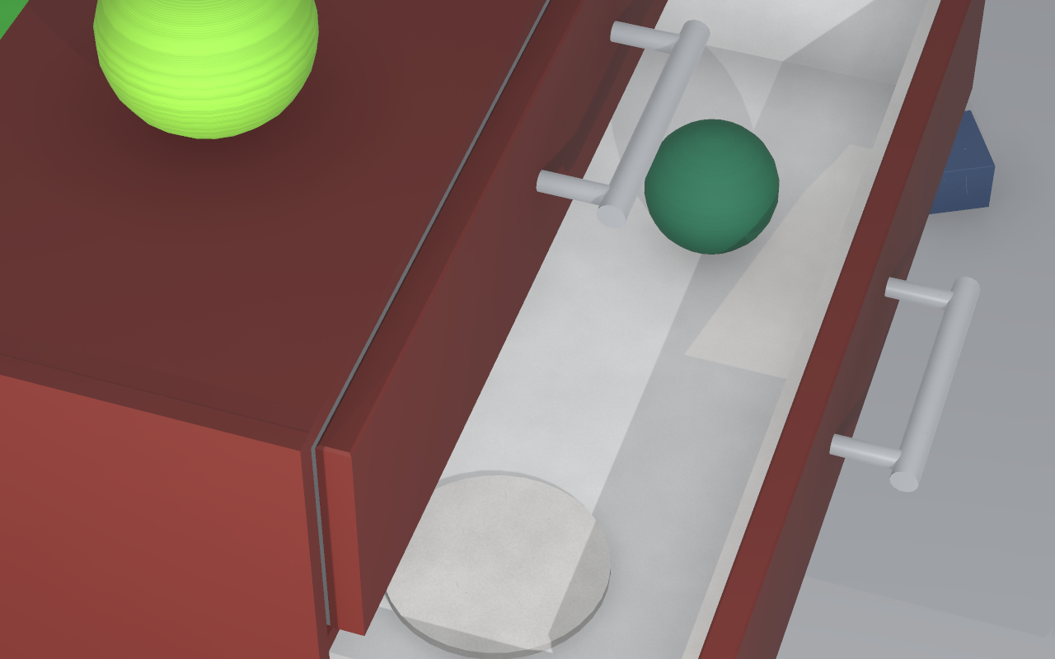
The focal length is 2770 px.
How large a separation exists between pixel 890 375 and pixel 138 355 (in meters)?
0.509

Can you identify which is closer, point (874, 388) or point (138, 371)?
point (138, 371)

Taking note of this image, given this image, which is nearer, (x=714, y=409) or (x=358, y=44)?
(x=358, y=44)

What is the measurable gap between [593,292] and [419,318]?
11.11 inches

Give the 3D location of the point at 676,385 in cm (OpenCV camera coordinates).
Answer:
(6.0, 2.3, 112.4)

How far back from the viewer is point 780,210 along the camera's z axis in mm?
1196

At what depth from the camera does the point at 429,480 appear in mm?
944

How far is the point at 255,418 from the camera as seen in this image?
2.767 feet

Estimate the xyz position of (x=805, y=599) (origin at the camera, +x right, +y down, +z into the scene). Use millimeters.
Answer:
(119, 116, 1189)

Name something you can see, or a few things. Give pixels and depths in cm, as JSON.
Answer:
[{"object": "coaster", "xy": [501, 568], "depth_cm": 105.2}]

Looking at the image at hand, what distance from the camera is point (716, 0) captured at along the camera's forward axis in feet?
4.113

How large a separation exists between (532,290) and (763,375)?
0.106 metres

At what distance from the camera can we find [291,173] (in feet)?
3.019

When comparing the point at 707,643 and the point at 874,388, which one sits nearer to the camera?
the point at 707,643

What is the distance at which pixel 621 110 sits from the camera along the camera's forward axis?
1.242 m

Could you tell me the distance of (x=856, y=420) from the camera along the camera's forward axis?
1107mm

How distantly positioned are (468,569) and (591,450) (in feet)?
0.263

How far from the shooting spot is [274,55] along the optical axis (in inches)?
35.22
